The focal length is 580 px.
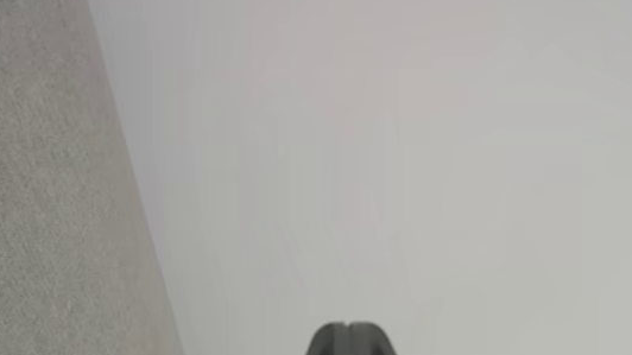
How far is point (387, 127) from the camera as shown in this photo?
0.55 meters

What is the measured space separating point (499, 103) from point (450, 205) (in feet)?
0.36

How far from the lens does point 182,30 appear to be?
531 mm

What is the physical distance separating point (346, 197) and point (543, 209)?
0.641 ft

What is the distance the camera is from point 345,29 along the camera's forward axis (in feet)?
1.69

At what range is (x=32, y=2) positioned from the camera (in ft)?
0.97

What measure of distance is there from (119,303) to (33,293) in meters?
0.10

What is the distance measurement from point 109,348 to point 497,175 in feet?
1.25

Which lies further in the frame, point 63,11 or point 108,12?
point 108,12

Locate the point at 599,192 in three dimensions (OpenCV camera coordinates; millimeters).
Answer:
(271, 14, 547)

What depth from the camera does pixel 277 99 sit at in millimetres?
548

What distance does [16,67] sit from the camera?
0.27 metres

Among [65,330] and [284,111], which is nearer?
[65,330]

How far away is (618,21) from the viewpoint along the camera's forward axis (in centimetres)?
47.6

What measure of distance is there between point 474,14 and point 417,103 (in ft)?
0.29

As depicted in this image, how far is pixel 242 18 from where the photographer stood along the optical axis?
1.709 ft

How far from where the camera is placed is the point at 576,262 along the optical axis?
587mm

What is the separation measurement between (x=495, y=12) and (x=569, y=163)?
0.16 metres

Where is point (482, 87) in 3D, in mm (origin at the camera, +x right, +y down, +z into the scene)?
(147, -79, 521)

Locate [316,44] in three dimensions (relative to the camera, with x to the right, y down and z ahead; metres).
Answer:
(0.001, -0.114, 0.523)

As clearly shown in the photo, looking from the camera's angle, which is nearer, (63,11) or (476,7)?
(63,11)
